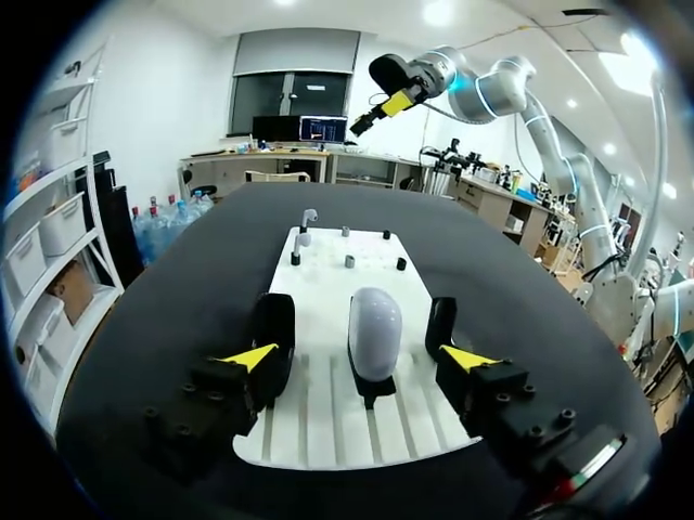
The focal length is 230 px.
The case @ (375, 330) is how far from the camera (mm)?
In camera coordinates, the case @ (375, 330) has a depth of 109 mm.
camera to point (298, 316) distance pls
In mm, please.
The range from the camera to point (298, 316) is 180 mm.
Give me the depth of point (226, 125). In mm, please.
Along the camera's viewing axis, point (226, 125) is 2199 mm out.
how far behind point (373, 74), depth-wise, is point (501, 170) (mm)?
Point (501, 170) sits deeper in the scene than point (373, 74), by 1941 mm.
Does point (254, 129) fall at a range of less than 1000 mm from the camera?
No.
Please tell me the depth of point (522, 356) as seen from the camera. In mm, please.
The z-distance from the camera to point (522, 356) is 167 mm.
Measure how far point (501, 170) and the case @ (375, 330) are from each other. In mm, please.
From point (501, 170) to the case @ (375, 330) it is 3014 mm.
